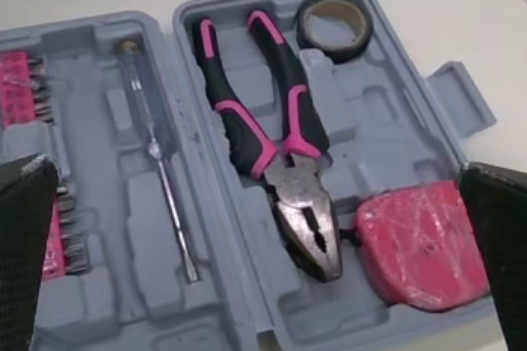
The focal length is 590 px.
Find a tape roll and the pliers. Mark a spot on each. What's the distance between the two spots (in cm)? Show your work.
Tape roll: at (331, 9), depth ≈ 34.9 cm
Pliers: at (287, 170), depth ≈ 28.9 cm
Offset across the image ≈ 9.7 cm
Depth offset = 34.9 − 28.9 = 6.0 cm
Total distance = √(offset across the image² + depth offset²) = √(9.7² + 6.0²) = 11.4 cm
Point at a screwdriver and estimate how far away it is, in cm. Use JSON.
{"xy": [136, 74], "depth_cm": 31.6}
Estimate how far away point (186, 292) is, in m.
0.257
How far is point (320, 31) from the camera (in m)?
0.341
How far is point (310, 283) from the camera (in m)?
0.266
